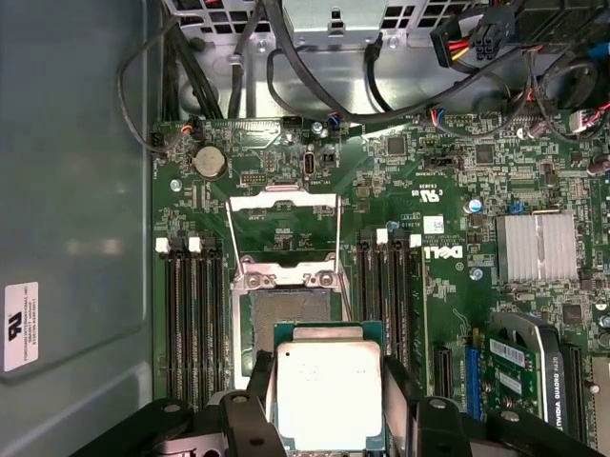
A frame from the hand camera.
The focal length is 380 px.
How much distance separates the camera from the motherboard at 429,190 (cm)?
25.1 centimeters

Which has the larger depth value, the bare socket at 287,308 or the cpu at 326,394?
the bare socket

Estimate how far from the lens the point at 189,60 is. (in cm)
26.2 centimeters

